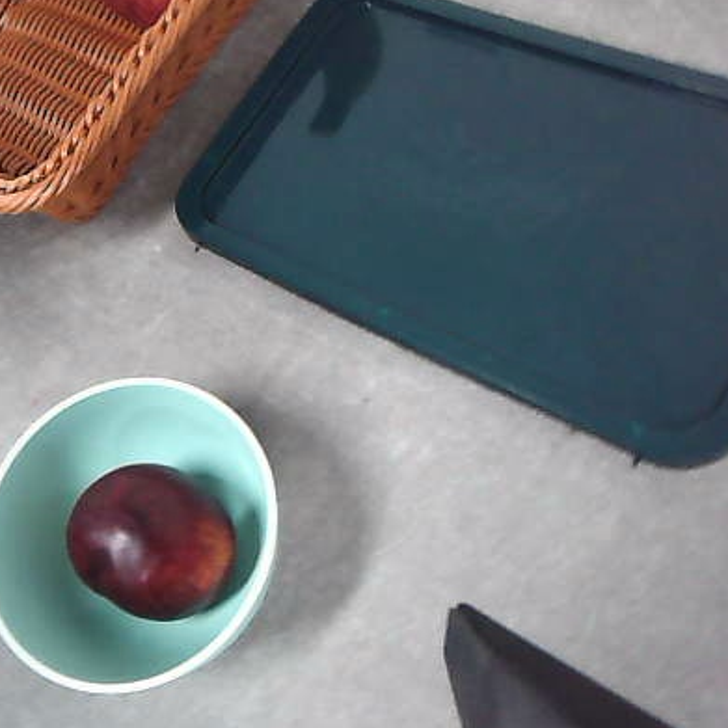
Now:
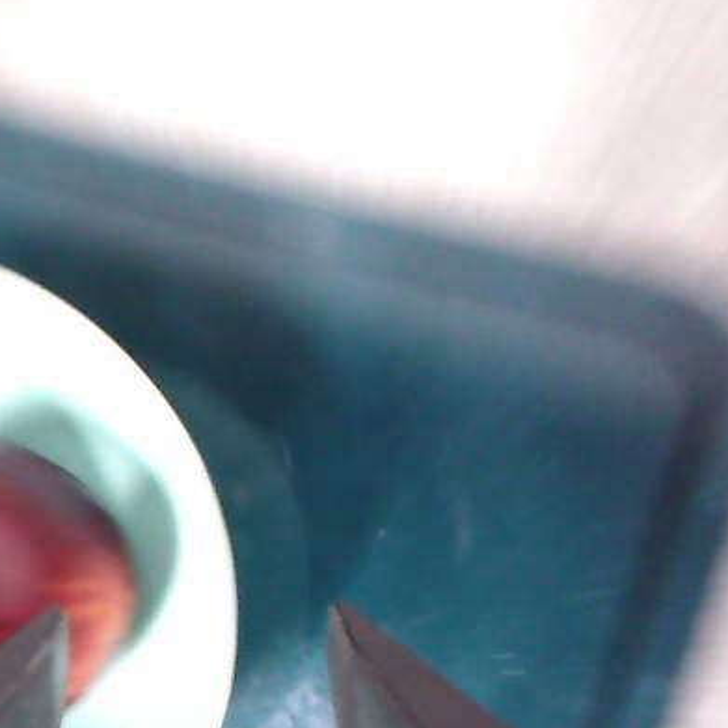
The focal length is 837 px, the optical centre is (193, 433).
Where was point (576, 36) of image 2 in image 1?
out of view
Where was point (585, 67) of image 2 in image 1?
out of view
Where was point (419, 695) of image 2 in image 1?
on the gripper
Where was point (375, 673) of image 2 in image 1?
on the gripper
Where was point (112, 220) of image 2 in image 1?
[546, 69]
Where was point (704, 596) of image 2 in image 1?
out of view
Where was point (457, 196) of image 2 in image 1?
out of view
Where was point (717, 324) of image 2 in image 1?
out of view
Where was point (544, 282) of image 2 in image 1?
out of view
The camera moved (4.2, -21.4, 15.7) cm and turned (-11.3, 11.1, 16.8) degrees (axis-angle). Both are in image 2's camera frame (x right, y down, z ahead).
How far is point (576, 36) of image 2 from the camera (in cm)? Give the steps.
Same point in image 1: out of view, so can't triangulate
Depth by eye ≈ 17.9 cm
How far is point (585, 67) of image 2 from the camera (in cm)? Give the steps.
Same point in image 1: out of view, so can't triangulate
Depth by eye ≈ 17.9 cm
